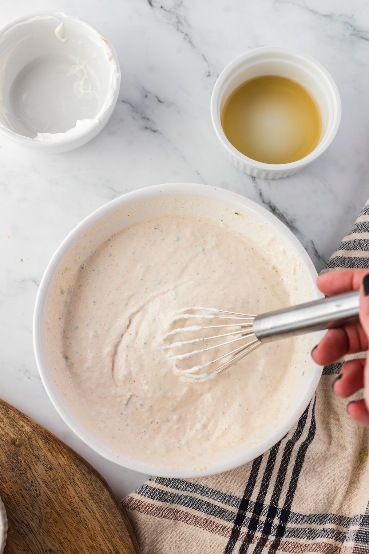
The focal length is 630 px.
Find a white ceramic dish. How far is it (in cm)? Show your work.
Position in the image: (119, 221)
Edge pixels: (51, 263), (321, 367)
Span in pixels = √((321 − 51)² + (367 − 263)²) = 289 px
True span ≈ 20.7 cm
Depth = focal length × true span ÷ span in pixels = 630 × 20.7 ÷ 289 = 45.1 cm
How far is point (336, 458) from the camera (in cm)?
46.9
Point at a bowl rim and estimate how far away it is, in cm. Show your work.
Position in the image: (44, 296)
Edge pixels: (156, 185), (170, 475)
Span in pixels = √((170 − 156)² + (475 − 185)²) = 290 px
True span ≈ 20.3 cm
Depth = focal length × true span ÷ span in pixels = 630 × 20.3 ÷ 290 = 44.1 cm
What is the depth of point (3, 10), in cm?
50.7
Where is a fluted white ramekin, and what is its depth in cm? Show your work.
Position in the image: (282, 69)
Edge pixels: (244, 171), (300, 52)
Span in pixels = √((300 − 244)² + (171 − 52)²) = 132 px
True span ≈ 9.7 cm
Depth = focal length × true span ÷ span in pixels = 630 × 9.7 ÷ 132 = 46.3 cm
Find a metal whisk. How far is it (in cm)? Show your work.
Position in the image: (253, 330)
Edge pixels: (163, 348), (357, 305)
Span in pixels = √((357 − 163)² + (348 − 305)²) = 199 px
True span ≈ 11.7 cm
Depth = focal length × true span ÷ span in pixels = 630 × 11.7 ÷ 199 = 37.0 cm
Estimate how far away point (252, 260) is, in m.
0.476
